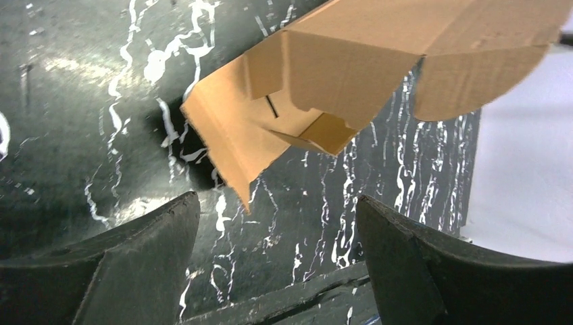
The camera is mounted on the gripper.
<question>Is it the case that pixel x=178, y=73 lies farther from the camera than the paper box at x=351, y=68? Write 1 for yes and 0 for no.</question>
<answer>1</answer>
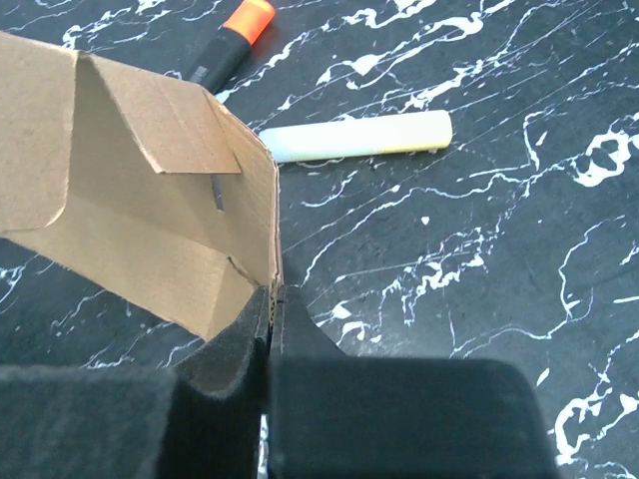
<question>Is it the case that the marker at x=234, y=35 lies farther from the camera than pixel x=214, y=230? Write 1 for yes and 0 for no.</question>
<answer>1</answer>
